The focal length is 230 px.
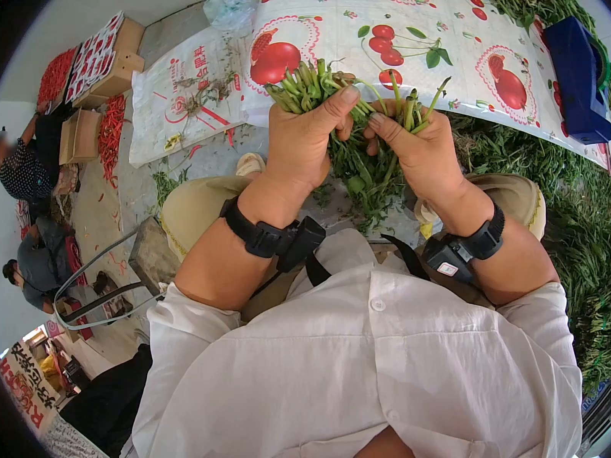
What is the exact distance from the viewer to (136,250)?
0.866 meters

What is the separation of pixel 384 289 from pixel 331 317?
56 mm

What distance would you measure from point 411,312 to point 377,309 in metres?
0.029

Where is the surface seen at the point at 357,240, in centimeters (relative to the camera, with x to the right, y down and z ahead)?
(8.7, 1.9, 38.5)

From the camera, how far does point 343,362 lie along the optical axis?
0.155 m

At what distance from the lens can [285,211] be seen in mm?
224

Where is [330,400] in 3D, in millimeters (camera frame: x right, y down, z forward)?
(15, 116, 127)

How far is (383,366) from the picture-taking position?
0.484 ft

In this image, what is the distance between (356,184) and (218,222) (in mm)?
156

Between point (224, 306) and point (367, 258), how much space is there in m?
0.209

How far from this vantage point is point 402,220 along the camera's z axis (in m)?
0.714

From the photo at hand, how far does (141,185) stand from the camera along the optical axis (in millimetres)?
840

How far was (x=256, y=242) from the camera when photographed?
0.228m

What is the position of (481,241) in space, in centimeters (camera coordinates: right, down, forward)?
(17.6, 1.3, 18.6)

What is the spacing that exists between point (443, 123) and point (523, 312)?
221 millimetres

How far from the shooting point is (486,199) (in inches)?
7.12

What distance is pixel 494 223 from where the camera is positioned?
0.178 metres
